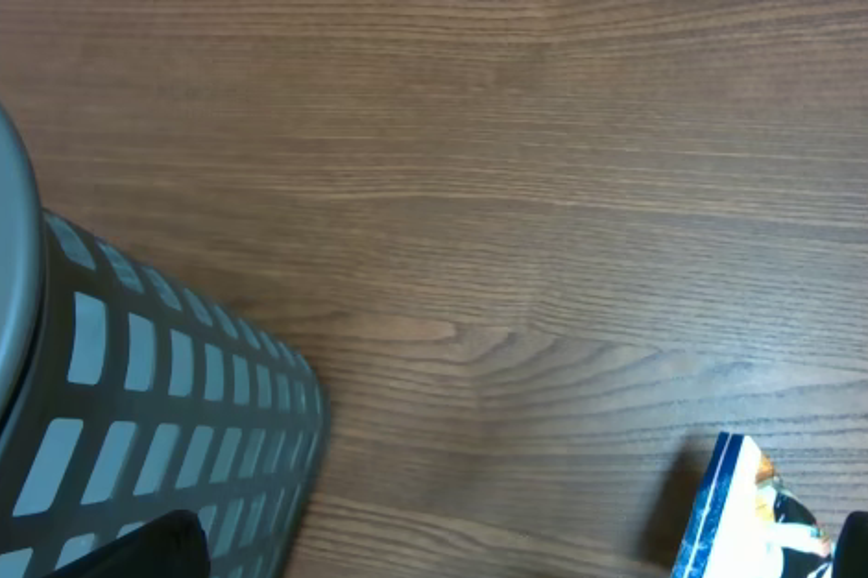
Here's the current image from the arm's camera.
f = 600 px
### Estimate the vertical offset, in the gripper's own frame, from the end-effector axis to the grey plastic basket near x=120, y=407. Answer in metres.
down: 0.029 m

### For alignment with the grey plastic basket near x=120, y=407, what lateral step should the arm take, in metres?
left: 0.120 m

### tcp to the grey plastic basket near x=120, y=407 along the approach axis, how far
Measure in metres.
0.085 m

